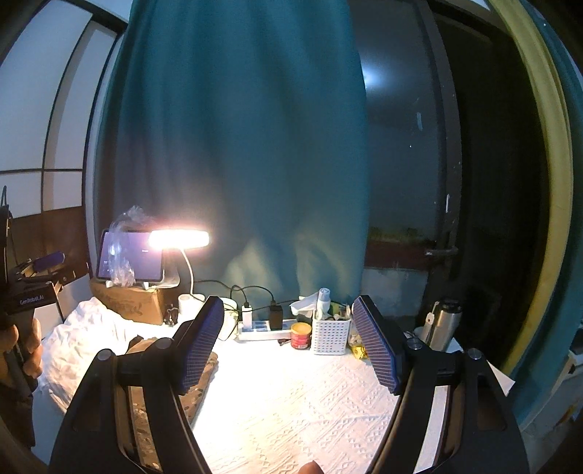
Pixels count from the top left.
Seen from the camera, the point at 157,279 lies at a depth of 58.4 cm.
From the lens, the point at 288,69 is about 42.5 cm away.
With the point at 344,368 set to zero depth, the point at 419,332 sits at 8.8 cm.
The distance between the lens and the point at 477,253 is 52.2 cm.
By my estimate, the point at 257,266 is 63.1 cm from the camera.
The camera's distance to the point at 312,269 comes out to 60.7 cm.
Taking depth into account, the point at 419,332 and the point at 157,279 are 82.9 cm apart.
